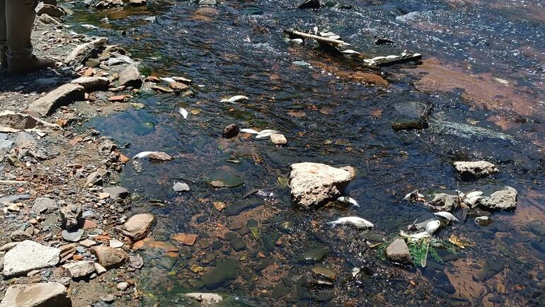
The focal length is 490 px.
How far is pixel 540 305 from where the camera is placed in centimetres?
363

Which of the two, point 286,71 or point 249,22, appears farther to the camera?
point 249,22

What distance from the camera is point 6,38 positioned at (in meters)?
6.06

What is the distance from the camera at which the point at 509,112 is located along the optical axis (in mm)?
6457

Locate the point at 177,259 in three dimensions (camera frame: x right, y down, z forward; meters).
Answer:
(-0.74, 0.83, 3.81)

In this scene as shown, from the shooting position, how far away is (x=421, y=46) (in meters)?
8.60

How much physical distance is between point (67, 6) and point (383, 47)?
250 inches

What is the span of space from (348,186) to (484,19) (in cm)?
675

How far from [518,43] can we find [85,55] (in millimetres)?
7212

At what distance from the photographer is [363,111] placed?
20.6ft

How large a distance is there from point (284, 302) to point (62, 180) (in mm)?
2328

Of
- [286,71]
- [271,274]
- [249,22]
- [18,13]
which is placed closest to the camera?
[271,274]

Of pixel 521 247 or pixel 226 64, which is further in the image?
pixel 226 64

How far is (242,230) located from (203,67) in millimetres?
3754

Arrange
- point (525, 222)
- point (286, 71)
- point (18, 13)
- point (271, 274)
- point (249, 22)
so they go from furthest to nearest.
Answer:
point (249, 22) > point (286, 71) > point (18, 13) > point (525, 222) > point (271, 274)

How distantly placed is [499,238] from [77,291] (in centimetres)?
339

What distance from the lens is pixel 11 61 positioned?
6070mm

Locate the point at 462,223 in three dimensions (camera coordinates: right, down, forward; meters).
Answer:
(1.70, 0.63, 4.37)

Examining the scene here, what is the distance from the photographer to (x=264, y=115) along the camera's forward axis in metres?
6.06

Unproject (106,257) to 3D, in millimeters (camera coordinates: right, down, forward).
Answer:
(-1204, 752, 3555)

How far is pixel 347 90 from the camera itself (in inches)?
269

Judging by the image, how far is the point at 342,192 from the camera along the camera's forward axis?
4656 mm

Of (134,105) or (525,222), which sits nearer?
(525,222)
